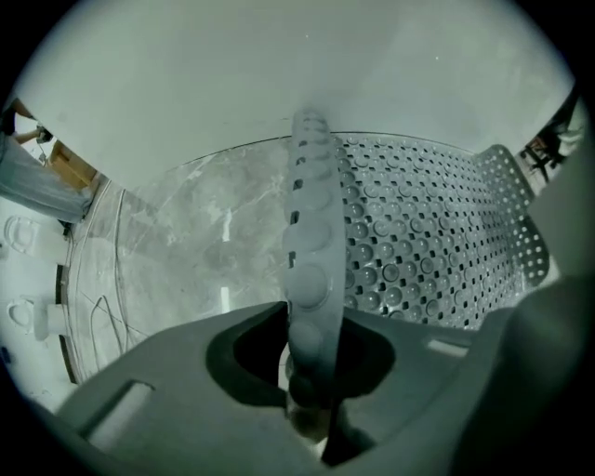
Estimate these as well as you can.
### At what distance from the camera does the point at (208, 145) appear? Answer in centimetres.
The camera is 22 centimetres from the point at (208, 145).

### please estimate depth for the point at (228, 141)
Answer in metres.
It's about 0.22 metres away.

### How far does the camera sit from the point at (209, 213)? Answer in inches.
Roughly 8 inches.

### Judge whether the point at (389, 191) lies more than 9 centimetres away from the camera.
yes

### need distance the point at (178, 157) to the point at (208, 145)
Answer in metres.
Around 0.08 metres, point to point.

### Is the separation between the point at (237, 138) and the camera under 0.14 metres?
no

